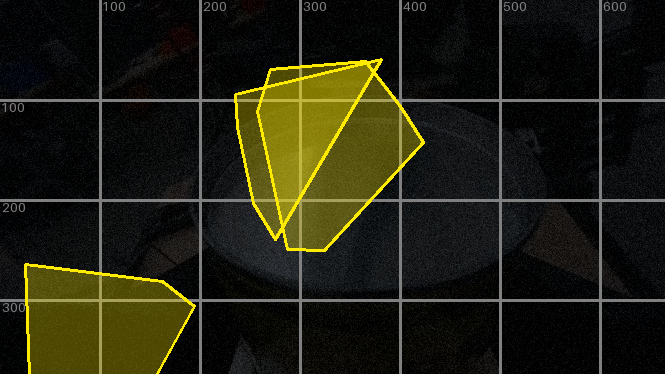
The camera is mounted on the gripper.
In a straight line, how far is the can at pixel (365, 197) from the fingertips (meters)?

0.033 metres

